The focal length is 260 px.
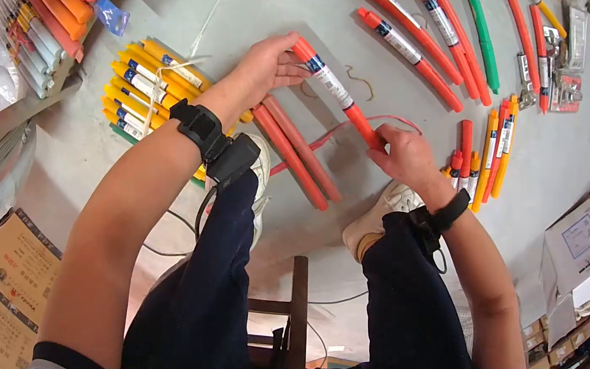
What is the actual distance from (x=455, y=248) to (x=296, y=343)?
1.139ft

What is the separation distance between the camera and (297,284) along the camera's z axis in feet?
1.809

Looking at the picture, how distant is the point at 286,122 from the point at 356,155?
140mm

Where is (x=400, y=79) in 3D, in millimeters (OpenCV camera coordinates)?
(171, -168, 369)

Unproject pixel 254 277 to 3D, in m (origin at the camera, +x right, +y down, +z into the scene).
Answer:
(-0.112, 0.259, 0.684)

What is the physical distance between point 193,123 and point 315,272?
50.7 centimetres

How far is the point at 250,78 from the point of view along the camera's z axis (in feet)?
0.856

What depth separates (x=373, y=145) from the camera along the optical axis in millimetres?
381

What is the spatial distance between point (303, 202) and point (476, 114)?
0.395 meters

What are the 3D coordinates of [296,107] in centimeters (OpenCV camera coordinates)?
(0.3, -12.5, 41.2)

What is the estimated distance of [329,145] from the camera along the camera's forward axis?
0.445m

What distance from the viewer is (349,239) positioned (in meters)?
0.521

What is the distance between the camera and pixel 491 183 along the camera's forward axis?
1.490ft

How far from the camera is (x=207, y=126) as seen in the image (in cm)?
23.5

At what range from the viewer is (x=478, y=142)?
423 mm

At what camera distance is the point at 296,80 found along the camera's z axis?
0.339 meters

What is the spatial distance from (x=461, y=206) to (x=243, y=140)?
28.5cm
